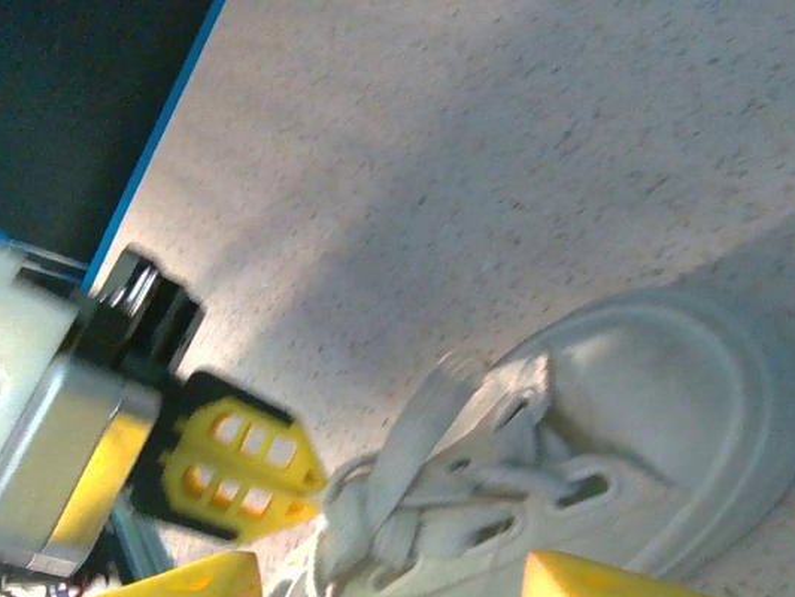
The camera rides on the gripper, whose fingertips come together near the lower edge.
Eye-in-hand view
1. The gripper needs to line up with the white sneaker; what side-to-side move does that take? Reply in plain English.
7.2 centimetres to the right to line up with the white sneaker.
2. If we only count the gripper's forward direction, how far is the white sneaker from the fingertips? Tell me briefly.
7.7 centimetres.
